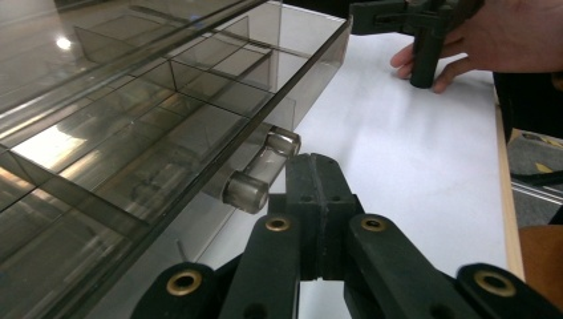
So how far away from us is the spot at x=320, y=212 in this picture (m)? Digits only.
0.078

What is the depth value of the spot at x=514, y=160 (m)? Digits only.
1.260

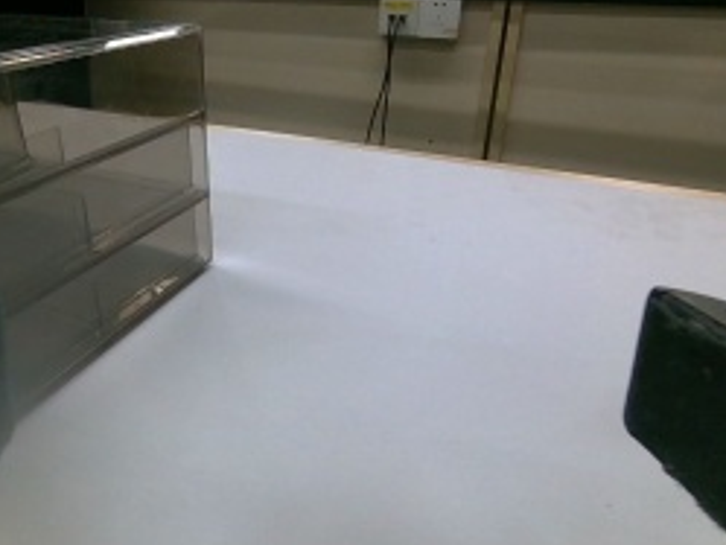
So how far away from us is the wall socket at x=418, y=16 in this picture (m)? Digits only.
1.073

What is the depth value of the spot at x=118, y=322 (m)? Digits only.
0.233

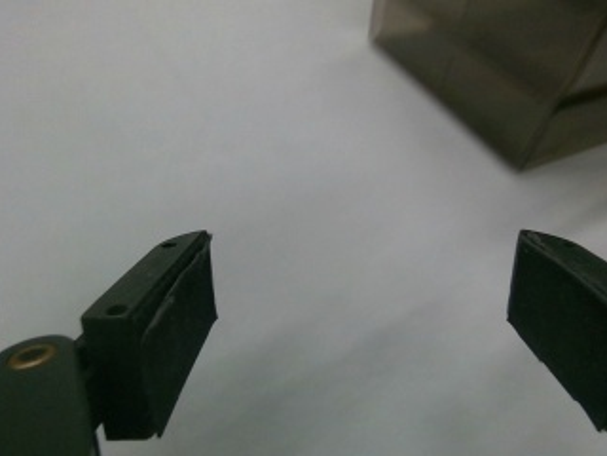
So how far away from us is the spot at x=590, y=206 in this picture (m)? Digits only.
0.243

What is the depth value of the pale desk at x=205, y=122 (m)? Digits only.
0.271

